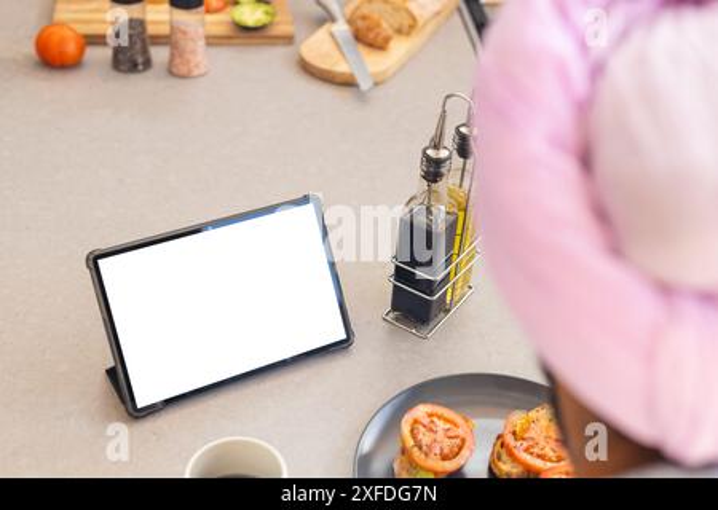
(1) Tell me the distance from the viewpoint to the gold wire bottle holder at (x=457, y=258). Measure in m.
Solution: approximately 1.43 metres
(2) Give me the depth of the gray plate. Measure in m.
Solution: approximately 1.37 metres
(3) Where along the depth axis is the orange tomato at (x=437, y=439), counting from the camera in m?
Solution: approximately 1.30 metres
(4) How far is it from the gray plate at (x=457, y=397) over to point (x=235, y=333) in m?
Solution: approximately 0.22 metres
